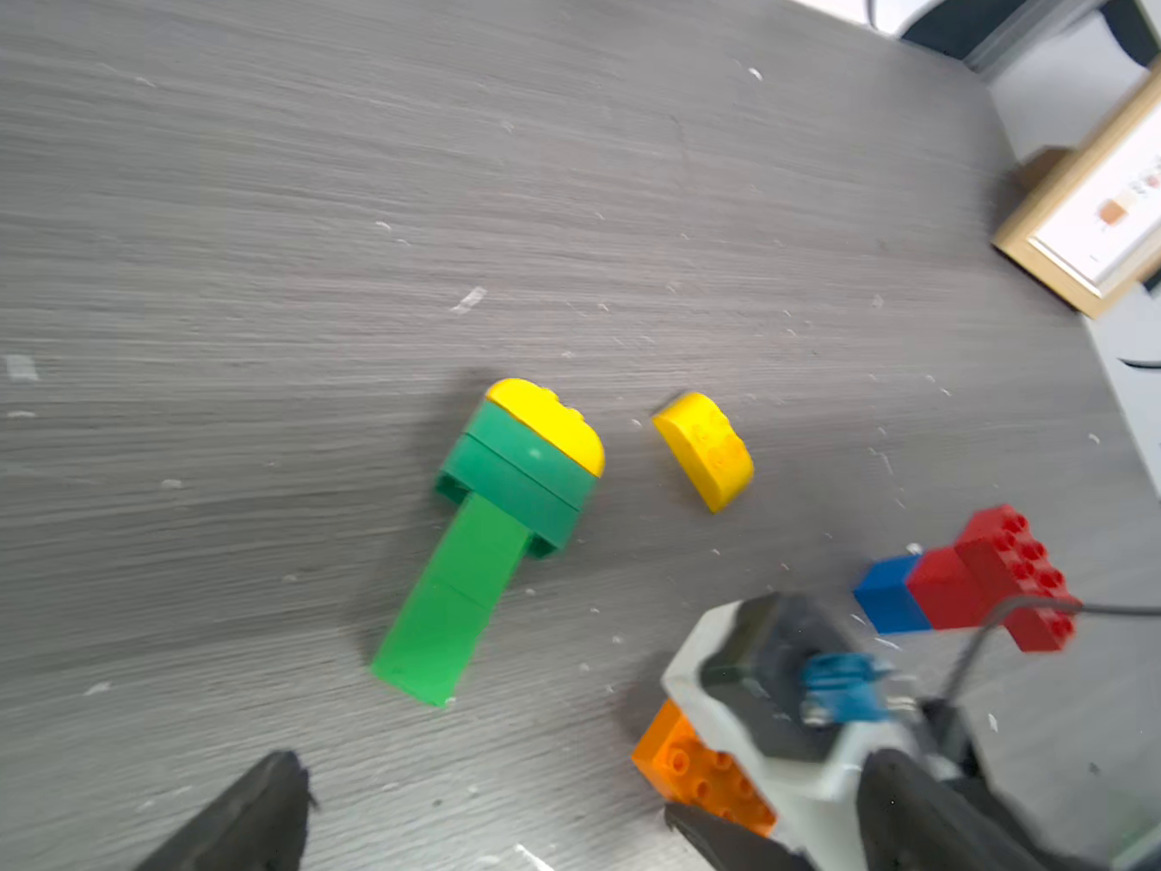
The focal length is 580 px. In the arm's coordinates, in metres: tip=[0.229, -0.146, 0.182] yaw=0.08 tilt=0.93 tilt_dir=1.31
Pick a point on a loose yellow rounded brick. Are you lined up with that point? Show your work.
Loose yellow rounded brick: at (705, 451)
Spot straight below the gripper: (405, 741)
Error right in the picture ≈ 0.143 m
Error up in the picture ≈ 0.136 m
Picture right, in the arm's axes = (cos(yaw), sin(yaw)) = (cos(0.08), sin(0.08)) = (0.997, 0.080)
Picture up, in the arm's axes = (-sin(yaw), cos(yaw)) = (-0.080, 0.997)
Move = error right * picture right + error up * picture up = 0.143 * (0.997, 0.080) + 0.136 * (-0.080, 0.997) = (0.132, 0.147) m
New position = tip + move = (0.229, -0.146) + (0.132, 0.147) = (0.361, 0.001) m
Distance to move = sqrt(0.132^2 + 0.147^2) = 0.198 m
Lined up (within 0.02 m)? 0.198 >= 0.02, so no
